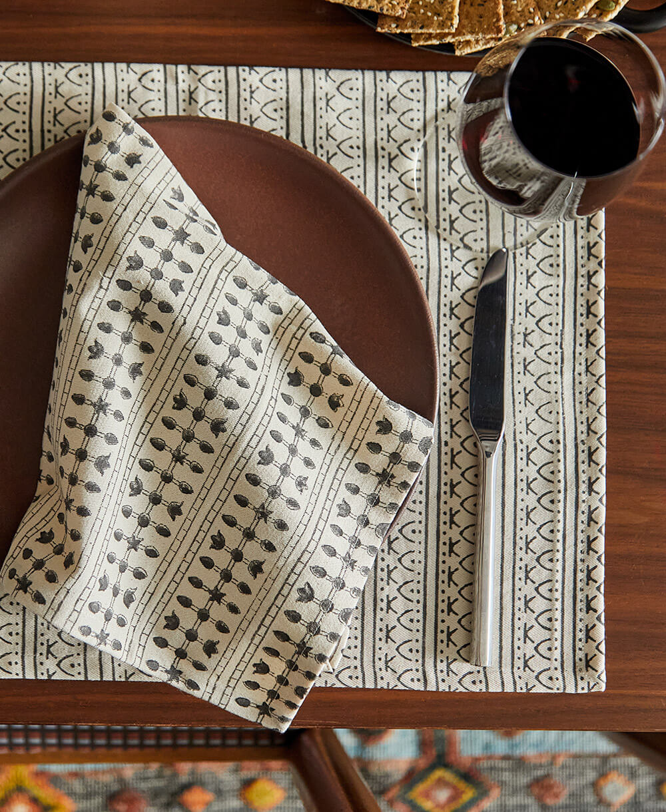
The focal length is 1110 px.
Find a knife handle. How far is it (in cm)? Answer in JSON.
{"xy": [484, 560], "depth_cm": 62.9}
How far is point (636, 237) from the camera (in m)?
0.649
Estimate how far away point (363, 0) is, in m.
0.622
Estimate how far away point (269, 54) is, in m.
0.652
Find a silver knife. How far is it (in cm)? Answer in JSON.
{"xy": [485, 440], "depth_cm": 63.3}
